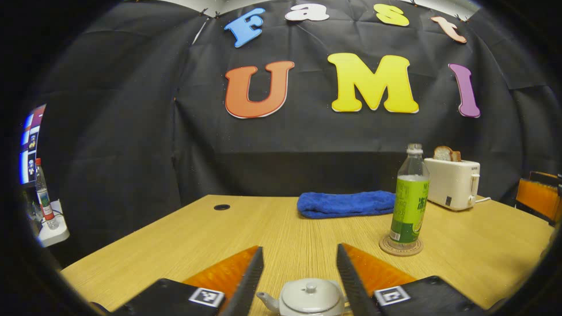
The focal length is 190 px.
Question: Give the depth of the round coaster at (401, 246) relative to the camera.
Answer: Approximately 22.5 centimeters

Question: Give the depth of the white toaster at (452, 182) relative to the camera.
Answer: Approximately 32.8 centimeters

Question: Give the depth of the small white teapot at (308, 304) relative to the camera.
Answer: Approximately 8.6 centimeters

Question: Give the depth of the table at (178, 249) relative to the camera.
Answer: Approximately 26.3 centimeters

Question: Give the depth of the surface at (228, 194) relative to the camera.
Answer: Approximately 73.1 centimeters

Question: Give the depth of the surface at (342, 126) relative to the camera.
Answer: Approximately 59.9 centimeters

